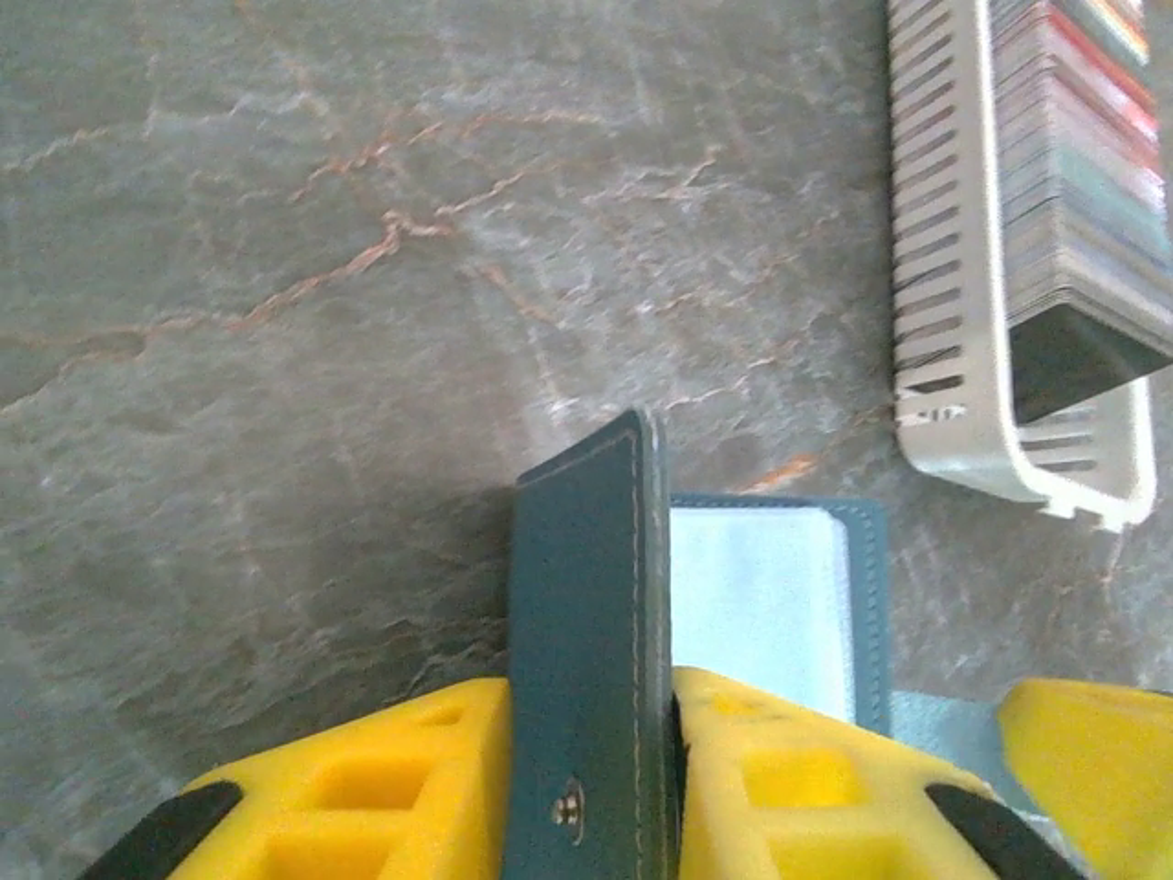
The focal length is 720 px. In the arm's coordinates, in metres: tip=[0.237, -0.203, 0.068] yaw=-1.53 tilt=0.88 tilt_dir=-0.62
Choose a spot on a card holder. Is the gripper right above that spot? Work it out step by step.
Card holder: pixel (583, 571)
Spot straight below the gripper: (586, 708)
Offset right in the image ≈ 0.004 m
Offset up in the image ≈ 0.018 m
Image right, in the arm's axes = (cos(yaw), sin(yaw)) = (cos(-1.53), sin(-1.53)) = (0.041, -0.999)
Image up, in the arm's axes = (-sin(yaw), cos(yaw)) = (0.999, 0.041)
Move = offset right × image right + offset up × image up = 0.004 × (0.041, -0.999) + 0.018 × (0.999, 0.041) = (0.018, -0.003) m
Target = tip + move = (0.237, -0.203) + (0.018, -0.003) = (0.255, -0.206) m
Length of the move = √(0.018² + (-0.003)²) = 0.018 m
Lined up (within 0.02 m)? 0.018 < 0.02, so yes
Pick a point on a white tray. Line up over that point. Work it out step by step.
White tray: pixel (944, 367)
Spot straight below the gripper: (586, 708)
Offset right in the image ≈ 0.160 m
Offset up in the image ≈ 0.082 m
Image right, in the arm's axes = (cos(yaw), sin(yaw)) = (cos(-1.53), sin(-1.53)) = (0.041, -0.999)
Image up, in the arm's axes = (-sin(yaw), cos(yaw)) = (0.999, 0.041)
Move = offset right × image right + offset up × image up = 0.160 × (0.041, -0.999) + 0.082 × (0.999, 0.041) = (0.088, -0.156) m
Target = tip + move = (0.237, -0.203) + (0.088, -0.156) = (0.325, -0.359) m
Length of the move = √(0.088² + (-0.156)²) = 0.179 m
Already lined up (within 0.02 m)? 0.179 ≥ 0.02, so no
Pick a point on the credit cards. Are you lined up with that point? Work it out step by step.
Credit cards: pixel (1082, 184)
Spot straight below the gripper: (586, 708)
Offset right in the image ≈ 0.185 m
Offset up in the image ≈ 0.136 m
Image right, in the arm's axes = (cos(yaw), sin(yaw)) = (cos(-1.53), sin(-1.53)) = (0.041, -0.999)
Image up, in the arm's axes = (-sin(yaw), cos(yaw)) = (0.999, 0.041)
Move = offset right × image right + offset up × image up = 0.185 × (0.041, -0.999) + 0.136 × (0.999, 0.041) = (0.143, -0.179) m
Target = tip + move = (0.237, -0.203) + (0.143, -0.179) = (0.380, -0.382) m
Length of the move = √(0.143² + (-0.179)²) = 0.229 m
Lined up (within 0.02 m)? 0.229 ≥ 0.02, so no
